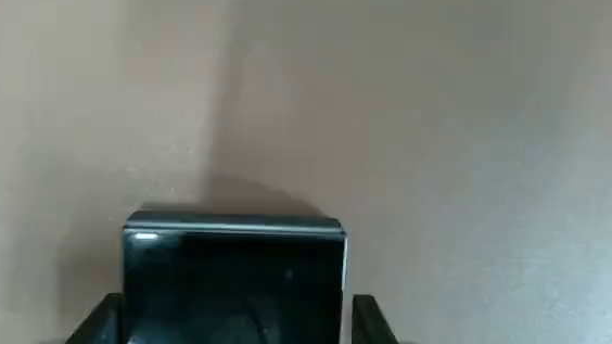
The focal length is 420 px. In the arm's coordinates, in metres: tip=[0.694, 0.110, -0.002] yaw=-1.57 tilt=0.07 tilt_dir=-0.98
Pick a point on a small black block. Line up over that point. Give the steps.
Small black block: at (231, 320)
Spot straight below the gripper: (244, 304)
Error right in the image ≈ -0.004 m
Error up in the image ≈ 0.003 m
Image right, in the arm's axes = (cos(yaw), sin(yaw)) = (cos(-1.57), sin(-1.57)) = (0.001, -1.000)
Image up, in the arm's axes = (-sin(yaw), cos(yaw)) = (1.000, 0.001)
Move = error right × image right + error up × image up = -0.004 × (0.001, -1.000) + 0.003 × (1.000, 0.001) = (0.003, 0.004) m
New position = tip + move = (0.694, 0.110) + (0.003, 0.004) = (0.697, 0.114) m
Distance to move = √(0.003² + 0.004²) = 0.005 m
Lined up already (within 0.02 m)? 0.005 < 0.02, so yes
